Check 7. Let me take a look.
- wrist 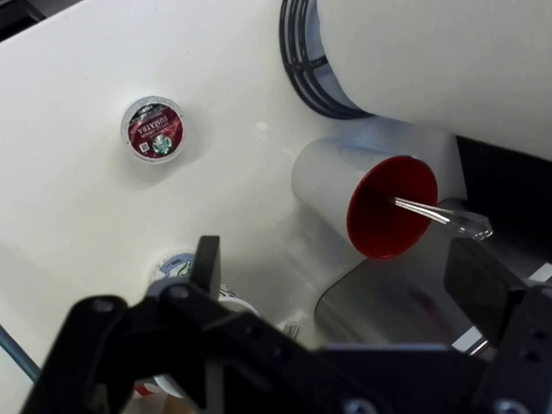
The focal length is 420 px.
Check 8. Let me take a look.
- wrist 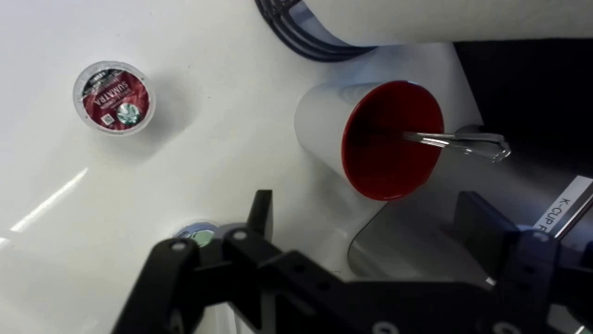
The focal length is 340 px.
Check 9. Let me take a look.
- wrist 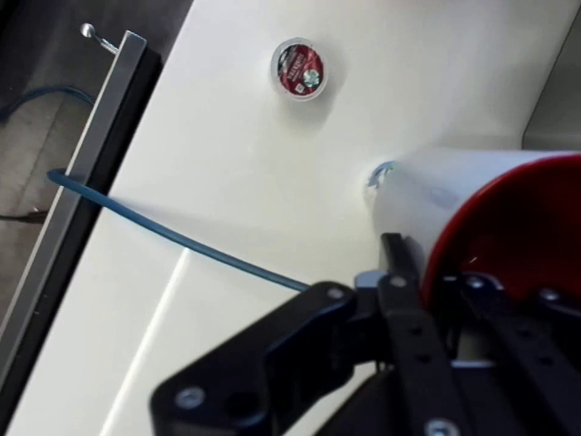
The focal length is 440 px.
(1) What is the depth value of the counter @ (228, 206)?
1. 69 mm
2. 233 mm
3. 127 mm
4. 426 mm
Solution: 4
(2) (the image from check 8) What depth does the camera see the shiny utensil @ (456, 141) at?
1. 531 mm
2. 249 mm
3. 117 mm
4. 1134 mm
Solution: 2
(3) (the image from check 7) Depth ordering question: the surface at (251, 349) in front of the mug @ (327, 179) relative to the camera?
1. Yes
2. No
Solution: 1
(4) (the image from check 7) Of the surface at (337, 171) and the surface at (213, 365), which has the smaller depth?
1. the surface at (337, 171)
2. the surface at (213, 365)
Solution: 2
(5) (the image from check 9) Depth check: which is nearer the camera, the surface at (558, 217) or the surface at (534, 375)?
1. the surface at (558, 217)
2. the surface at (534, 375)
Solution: 2
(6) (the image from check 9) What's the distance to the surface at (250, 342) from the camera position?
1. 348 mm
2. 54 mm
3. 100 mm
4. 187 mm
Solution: 3
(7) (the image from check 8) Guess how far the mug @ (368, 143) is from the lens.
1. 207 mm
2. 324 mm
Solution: 2
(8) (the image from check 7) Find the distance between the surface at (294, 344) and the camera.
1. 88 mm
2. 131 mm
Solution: 1
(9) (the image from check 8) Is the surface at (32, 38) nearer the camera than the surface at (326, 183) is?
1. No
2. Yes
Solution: 2
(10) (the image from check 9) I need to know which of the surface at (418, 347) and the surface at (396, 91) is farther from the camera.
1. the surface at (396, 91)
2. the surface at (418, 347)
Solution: 1
